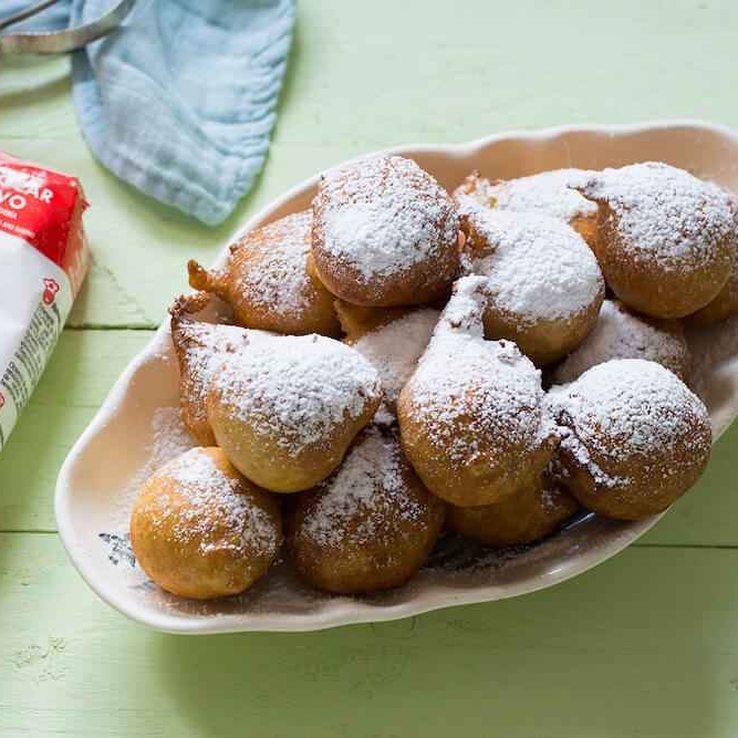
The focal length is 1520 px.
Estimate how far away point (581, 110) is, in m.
0.648
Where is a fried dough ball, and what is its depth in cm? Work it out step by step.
Location: (474, 411)
Opposite edges: (458, 280), (487, 503)
Size in pixels = sqrt((487 - 458)^2 + (503 - 280)^2) = 225 px
Real size: about 7.0 cm
Depth = focal length * real size / size in pixels = 1520 * 7.0 / 225 = 47.3 cm
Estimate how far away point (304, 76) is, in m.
0.668
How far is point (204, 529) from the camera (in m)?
0.480
